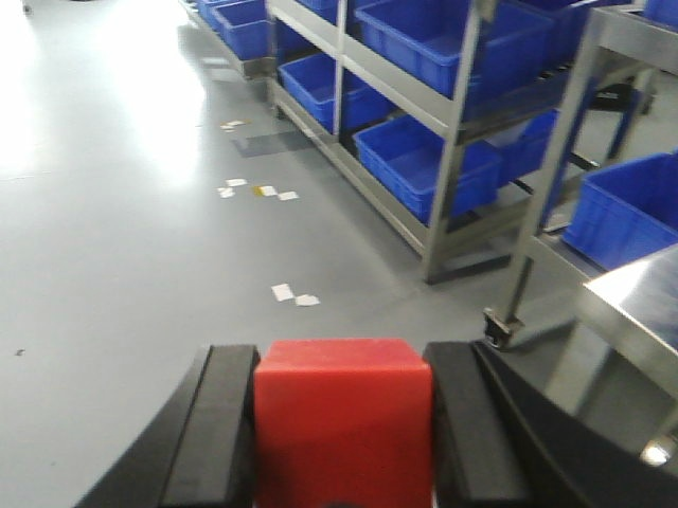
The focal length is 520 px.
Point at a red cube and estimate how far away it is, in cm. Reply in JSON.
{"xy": [342, 404], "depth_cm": 9.6}
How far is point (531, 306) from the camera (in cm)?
156.6
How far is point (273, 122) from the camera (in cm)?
246.5
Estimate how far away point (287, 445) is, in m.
0.097
